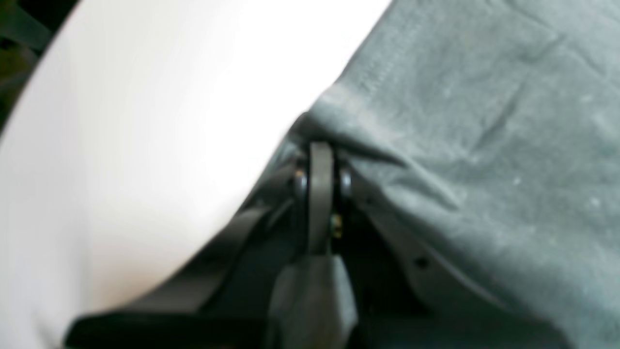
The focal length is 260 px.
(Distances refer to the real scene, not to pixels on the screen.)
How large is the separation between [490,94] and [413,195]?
0.061 metres

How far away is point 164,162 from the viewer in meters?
0.125

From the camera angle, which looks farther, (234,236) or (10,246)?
(10,246)

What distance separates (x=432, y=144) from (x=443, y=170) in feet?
0.045

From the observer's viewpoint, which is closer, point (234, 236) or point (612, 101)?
point (234, 236)

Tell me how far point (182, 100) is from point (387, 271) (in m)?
0.121

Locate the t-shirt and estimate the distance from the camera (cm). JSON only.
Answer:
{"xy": [485, 120], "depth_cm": 12.5}

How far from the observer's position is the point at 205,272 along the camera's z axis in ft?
0.191

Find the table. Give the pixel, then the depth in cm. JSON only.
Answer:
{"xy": [146, 120], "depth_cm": 13.0}

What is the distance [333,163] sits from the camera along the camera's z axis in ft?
0.351

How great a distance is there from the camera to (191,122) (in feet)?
0.416

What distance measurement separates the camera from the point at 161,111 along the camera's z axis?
129 mm

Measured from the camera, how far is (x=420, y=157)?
12.5 cm

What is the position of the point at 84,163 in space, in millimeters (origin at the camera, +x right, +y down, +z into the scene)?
(-116, -7, 131)

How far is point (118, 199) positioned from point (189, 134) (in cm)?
4.6

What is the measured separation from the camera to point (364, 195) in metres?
0.090

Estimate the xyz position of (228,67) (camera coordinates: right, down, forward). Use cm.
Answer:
(-4.2, -5.4, 12.8)

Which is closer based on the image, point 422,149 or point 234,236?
point 234,236

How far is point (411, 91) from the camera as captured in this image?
12.8 cm
